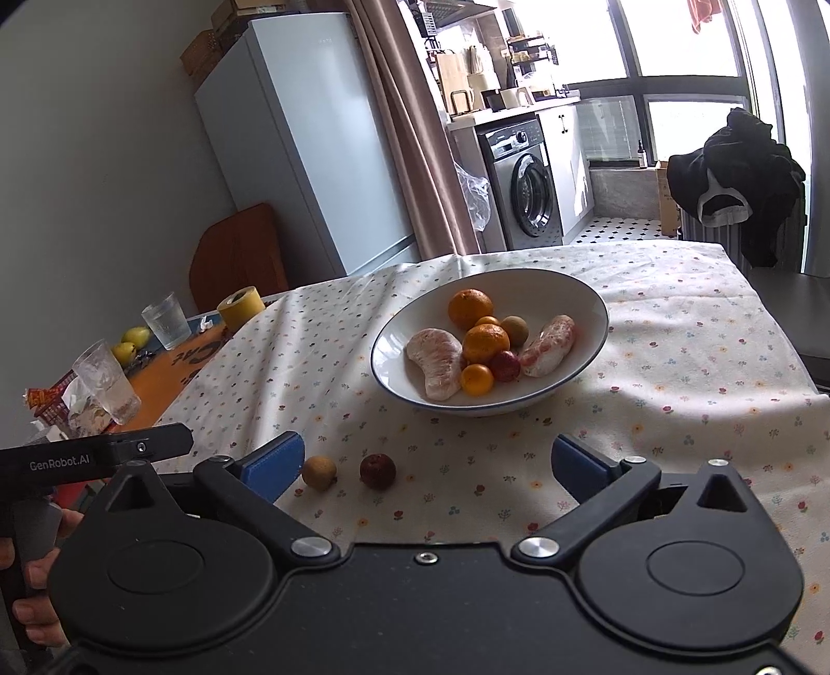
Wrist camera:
Which is at a greater distance from the camera, the orange @ x=468, y=306 or the washing machine @ x=514, y=151? Format: JSON
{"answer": "washing machine"}
